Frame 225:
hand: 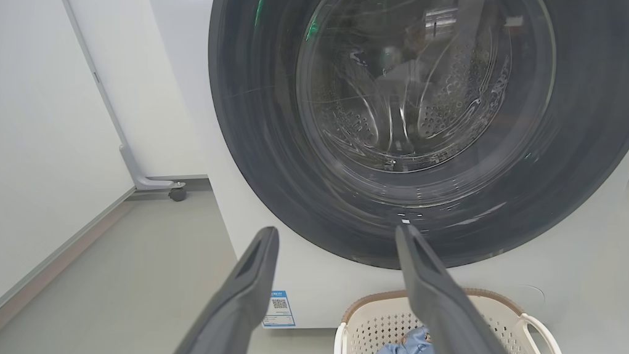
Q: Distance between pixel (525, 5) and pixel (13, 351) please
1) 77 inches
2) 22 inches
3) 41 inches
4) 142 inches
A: 3
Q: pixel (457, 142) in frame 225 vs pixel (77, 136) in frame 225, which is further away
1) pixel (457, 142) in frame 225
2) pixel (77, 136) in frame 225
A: 2
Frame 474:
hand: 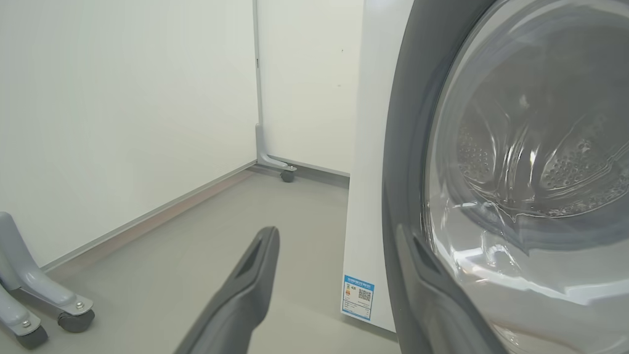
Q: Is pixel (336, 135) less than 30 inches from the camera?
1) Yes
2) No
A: 2
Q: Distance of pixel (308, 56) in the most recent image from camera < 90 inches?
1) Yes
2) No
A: 1
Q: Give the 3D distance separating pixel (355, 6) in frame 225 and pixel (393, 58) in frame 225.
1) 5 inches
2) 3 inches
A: 2
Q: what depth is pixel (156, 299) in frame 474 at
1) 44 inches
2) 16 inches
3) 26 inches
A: 3
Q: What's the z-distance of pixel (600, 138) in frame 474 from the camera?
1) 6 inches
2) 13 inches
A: 2
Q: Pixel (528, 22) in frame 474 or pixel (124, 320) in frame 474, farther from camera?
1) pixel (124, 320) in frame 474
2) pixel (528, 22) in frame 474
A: 1
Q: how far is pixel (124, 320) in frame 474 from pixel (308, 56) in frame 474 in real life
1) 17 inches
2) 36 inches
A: 2
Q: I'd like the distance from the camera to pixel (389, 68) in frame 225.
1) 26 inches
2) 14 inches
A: 2
